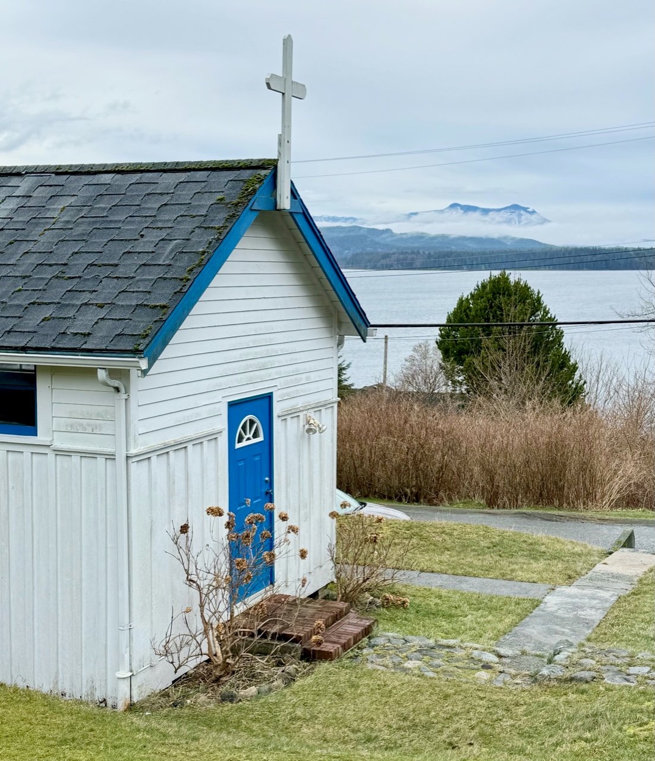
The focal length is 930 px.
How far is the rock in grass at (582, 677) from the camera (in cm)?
757.4
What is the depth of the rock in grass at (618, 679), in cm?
752.0
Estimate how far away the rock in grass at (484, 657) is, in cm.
843.8
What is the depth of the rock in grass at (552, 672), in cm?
771.5
